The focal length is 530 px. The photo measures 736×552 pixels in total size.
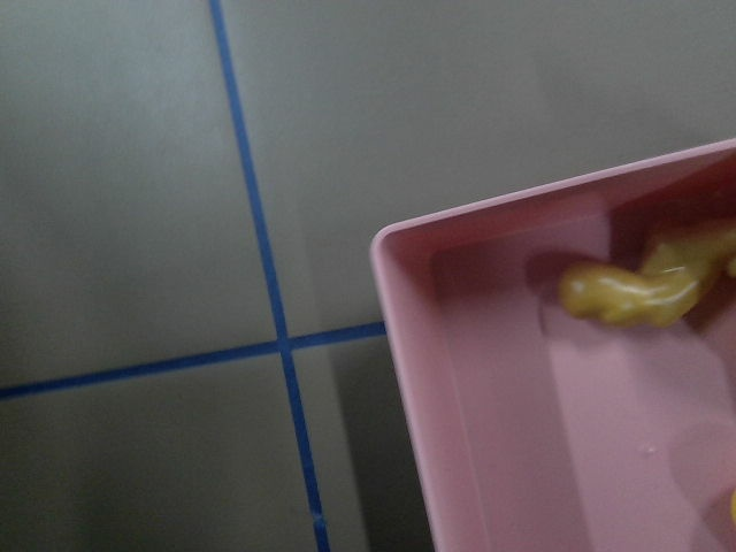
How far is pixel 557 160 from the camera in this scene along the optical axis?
353mm

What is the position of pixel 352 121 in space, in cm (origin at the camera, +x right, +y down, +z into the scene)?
(-1.2, -11.6, 39.3)

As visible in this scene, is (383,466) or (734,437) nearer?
(734,437)

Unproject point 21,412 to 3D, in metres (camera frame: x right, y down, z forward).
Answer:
(-0.320, 0.123, 0.490)

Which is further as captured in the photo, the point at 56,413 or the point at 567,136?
the point at 56,413

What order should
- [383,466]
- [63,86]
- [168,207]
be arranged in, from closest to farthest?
[383,466]
[168,207]
[63,86]

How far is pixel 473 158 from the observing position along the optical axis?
0.368m

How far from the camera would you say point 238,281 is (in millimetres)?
423

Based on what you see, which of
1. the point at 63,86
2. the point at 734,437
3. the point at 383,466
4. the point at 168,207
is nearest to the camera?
the point at 734,437

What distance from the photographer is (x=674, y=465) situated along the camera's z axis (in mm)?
332

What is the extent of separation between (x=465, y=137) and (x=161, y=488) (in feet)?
1.221

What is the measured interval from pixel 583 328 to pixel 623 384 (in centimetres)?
4.3

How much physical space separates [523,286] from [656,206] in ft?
0.309

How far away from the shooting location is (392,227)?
28.0cm

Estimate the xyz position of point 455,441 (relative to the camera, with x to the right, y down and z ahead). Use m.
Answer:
(0.057, 0.105, 0.347)

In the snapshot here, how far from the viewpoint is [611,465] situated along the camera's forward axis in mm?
342

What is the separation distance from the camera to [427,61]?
376 millimetres

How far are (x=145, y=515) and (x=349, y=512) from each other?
0.185m

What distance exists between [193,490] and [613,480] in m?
0.319

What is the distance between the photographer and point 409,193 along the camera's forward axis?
38.1 cm

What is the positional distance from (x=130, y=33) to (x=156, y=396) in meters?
0.305

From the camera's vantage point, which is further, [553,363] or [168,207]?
[168,207]

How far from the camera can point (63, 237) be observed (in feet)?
1.550
